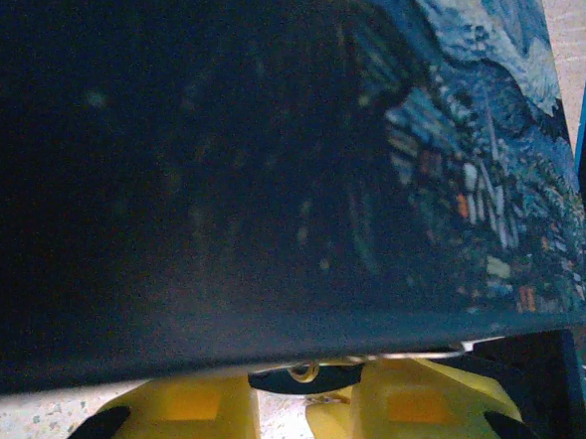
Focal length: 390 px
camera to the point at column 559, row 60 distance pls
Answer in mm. 376
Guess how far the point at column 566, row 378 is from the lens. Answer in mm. 139
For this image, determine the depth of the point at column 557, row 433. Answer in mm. 130
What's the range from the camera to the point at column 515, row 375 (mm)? 134
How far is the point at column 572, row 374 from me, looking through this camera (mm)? 141
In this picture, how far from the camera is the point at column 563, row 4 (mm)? 356
